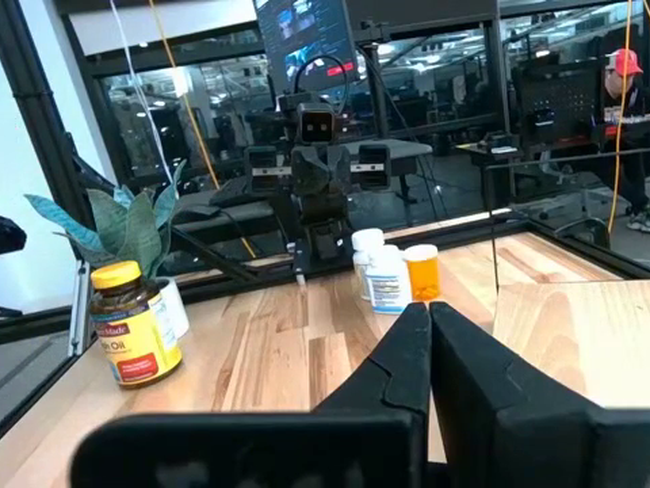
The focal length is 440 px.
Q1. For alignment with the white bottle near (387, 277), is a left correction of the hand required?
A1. Yep

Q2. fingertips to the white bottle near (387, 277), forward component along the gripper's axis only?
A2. 16.0 inches

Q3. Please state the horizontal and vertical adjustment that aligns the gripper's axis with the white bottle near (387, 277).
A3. Left 0.6 inches and down 6.9 inches

